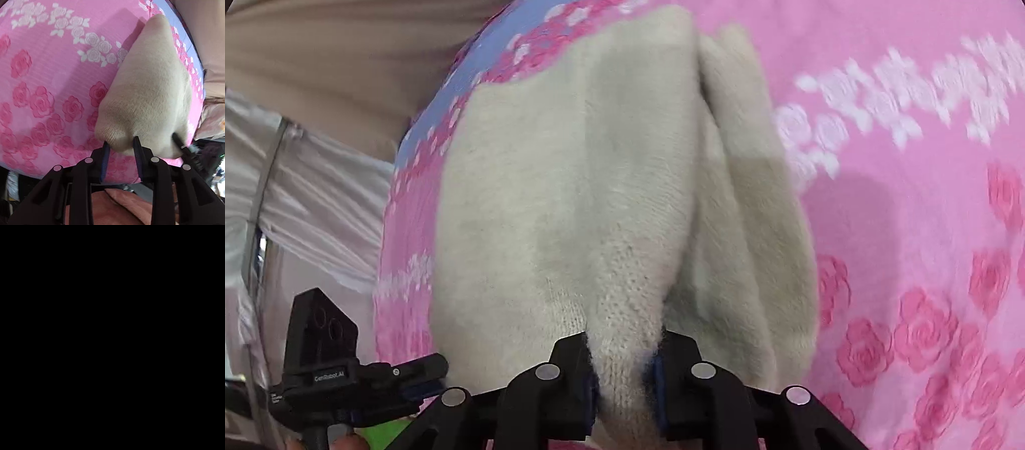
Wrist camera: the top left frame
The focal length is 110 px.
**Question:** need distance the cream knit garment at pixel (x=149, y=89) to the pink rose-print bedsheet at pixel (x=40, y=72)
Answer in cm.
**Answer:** ~15.5 centimeters

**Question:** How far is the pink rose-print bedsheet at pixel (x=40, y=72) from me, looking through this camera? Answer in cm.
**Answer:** ~11.6 centimeters

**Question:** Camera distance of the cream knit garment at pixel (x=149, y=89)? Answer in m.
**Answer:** ~0.136 meters

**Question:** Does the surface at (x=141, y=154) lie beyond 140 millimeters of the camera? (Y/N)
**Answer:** N

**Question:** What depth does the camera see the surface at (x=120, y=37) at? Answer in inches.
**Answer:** ~6.9 inches

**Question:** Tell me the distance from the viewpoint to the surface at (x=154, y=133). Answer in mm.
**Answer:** ~147 millimeters

